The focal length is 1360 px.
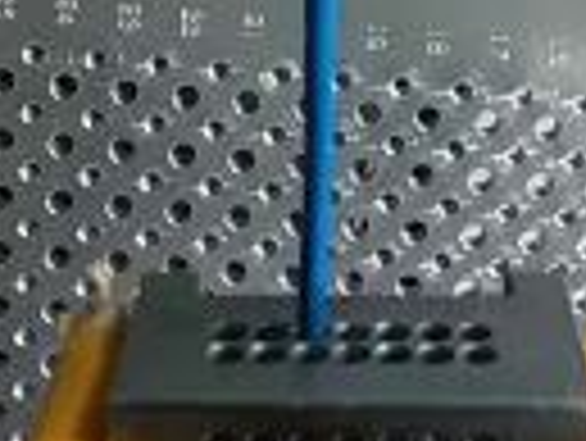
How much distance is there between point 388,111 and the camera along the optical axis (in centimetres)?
44.7

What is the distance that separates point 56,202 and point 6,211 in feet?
0.055

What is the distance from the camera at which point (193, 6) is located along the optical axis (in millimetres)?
437

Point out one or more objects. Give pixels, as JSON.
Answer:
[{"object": "connector", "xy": [352, 375]}]

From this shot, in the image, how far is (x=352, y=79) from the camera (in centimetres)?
44.5

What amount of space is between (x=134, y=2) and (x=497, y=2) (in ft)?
0.383

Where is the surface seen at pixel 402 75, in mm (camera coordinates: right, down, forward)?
(36, -47, 443)

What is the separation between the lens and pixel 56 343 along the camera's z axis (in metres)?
0.477

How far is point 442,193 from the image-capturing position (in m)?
0.457

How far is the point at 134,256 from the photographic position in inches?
18.39

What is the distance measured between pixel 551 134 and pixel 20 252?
7.22 inches

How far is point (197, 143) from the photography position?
45.3 centimetres

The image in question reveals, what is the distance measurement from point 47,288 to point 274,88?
105 mm

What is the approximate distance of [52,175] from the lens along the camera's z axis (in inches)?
18.01

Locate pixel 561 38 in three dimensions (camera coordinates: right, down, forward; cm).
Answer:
(8.7, -5.9, 43.8)
